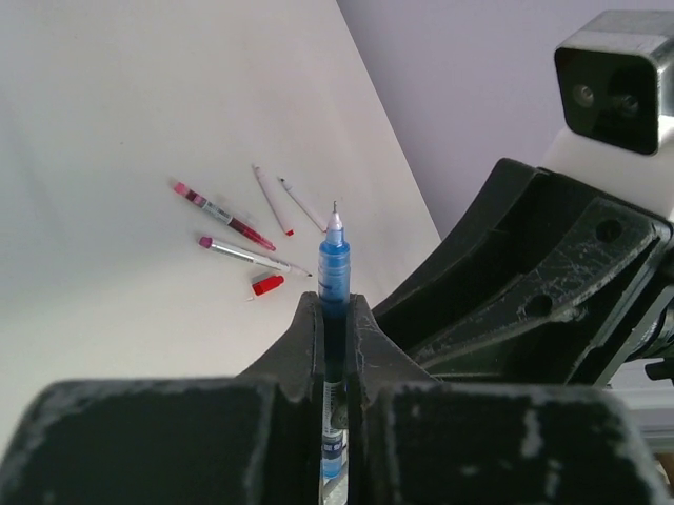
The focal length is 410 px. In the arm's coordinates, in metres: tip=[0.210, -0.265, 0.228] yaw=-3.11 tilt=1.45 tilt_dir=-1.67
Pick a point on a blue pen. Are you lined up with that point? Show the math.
Blue pen: pixel (333, 251)
Going straight down, the gripper lands at: (107, 389)
Error right in the picture ≈ -0.027 m (measured in the arm's xy plane; from this camera angle, the point appears right of the landing spot)
Error up in the picture ≈ 0.001 m
Picture right, in the arm's axes = (cos(yaw), sin(yaw)) = (cos(-3.11), sin(-3.11)) = (-1.000, -0.032)
Picture up, in the arm's axes = (-sin(yaw), cos(yaw)) = (0.032, -1.000)
Move = error right × picture right + error up × picture up = -0.027 × (-1.000, -0.032) + 0.001 × (0.032, -1.000) = (0.027, 0.000) m
Goal = tip + move = (0.210, -0.265) + (0.027, 0.000) = (0.237, -0.265) m
Distance to move = √(0.027² + 0.000²) = 0.027 m
Lined up (within 0.02 m)? 0.027 ≥ 0.02, so no
